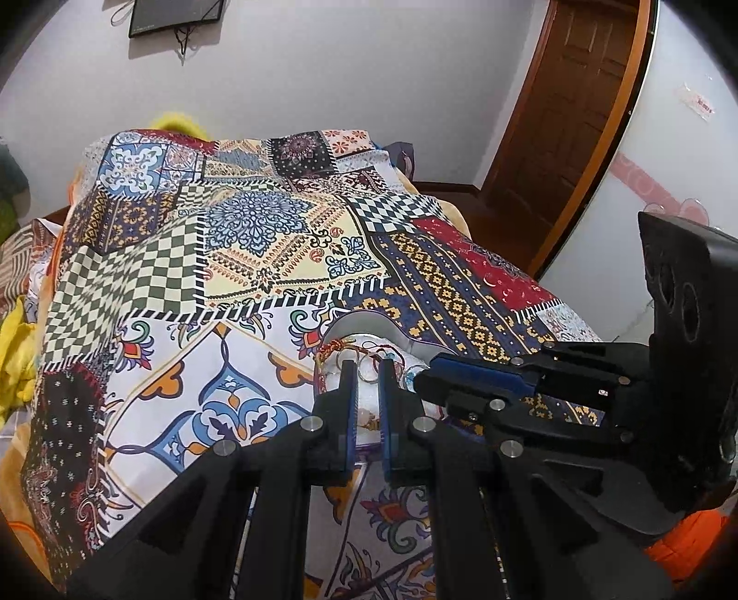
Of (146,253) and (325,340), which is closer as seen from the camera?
(325,340)

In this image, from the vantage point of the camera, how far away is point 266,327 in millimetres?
204

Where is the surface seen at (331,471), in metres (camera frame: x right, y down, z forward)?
(-0.010, 0.046, 0.065)

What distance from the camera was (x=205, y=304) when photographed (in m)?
0.199

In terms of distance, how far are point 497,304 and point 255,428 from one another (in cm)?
24.1

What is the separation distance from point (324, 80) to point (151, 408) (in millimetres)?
1429

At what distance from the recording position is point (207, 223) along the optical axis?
25.4cm

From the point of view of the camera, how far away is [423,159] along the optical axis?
168.6 centimetres

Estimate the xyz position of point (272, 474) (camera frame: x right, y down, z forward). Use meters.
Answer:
(-0.024, 0.043, 0.057)

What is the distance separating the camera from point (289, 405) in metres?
0.171

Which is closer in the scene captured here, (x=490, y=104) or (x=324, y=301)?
(x=324, y=301)

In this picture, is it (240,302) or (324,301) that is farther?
(324,301)

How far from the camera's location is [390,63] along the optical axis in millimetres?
1086

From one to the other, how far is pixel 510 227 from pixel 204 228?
6.535 ft

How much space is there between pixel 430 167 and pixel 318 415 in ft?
6.432

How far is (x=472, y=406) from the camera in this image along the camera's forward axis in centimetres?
11.3

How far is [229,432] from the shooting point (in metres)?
0.140

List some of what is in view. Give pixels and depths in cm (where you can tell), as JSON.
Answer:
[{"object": "brown door", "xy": [572, 115], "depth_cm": 113.7}, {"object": "silver ring", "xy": [367, 375]}]
